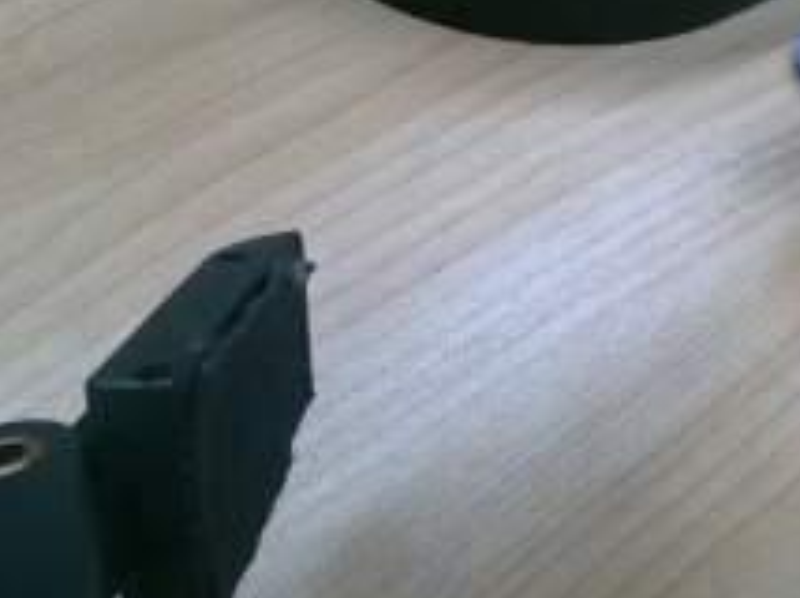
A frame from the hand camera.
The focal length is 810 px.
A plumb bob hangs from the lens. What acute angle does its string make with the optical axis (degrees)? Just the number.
31
